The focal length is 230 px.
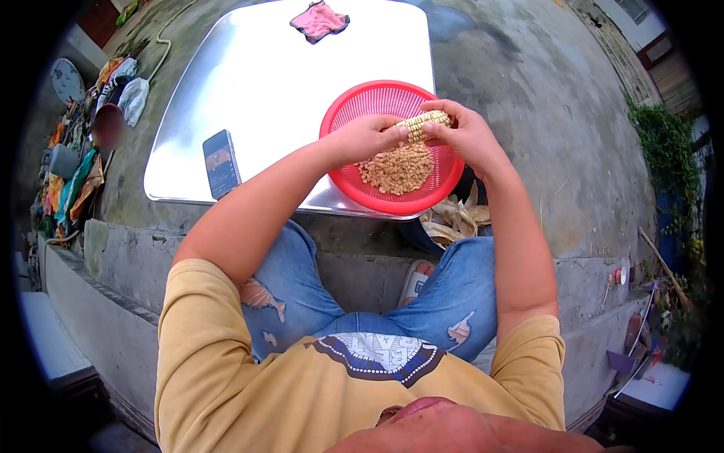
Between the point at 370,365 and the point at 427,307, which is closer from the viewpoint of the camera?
the point at 370,365

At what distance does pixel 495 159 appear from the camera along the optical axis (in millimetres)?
269

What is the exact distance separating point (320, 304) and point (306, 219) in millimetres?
600

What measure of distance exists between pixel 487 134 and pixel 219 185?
0.507m

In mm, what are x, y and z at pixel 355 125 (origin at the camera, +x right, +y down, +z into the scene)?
(-14, -133, 303)

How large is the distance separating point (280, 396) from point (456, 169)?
0.410m

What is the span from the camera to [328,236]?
959 mm

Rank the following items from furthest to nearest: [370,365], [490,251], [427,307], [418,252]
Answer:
[418,252] > [427,307] > [490,251] > [370,365]

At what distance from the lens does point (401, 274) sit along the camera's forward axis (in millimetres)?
754

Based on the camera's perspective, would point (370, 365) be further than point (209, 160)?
No

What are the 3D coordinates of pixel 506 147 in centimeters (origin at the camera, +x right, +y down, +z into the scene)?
(76.5, -40.3, 104.3)

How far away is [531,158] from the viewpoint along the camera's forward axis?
103.9 cm

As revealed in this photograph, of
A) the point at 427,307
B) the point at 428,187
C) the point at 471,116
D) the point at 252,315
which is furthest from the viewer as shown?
the point at 428,187

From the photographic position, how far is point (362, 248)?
0.959 metres

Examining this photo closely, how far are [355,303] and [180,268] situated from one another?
2.028 ft

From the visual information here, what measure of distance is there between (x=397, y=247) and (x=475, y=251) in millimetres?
589

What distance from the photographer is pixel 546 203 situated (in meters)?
1.010

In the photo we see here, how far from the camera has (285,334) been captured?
346 millimetres

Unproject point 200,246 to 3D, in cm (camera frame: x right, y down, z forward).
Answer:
(-18.6, 2.8, 21.2)

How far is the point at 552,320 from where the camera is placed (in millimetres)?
226

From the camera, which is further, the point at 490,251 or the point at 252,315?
the point at 490,251

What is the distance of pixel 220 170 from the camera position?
16.72 inches

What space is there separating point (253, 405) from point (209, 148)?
51.5cm
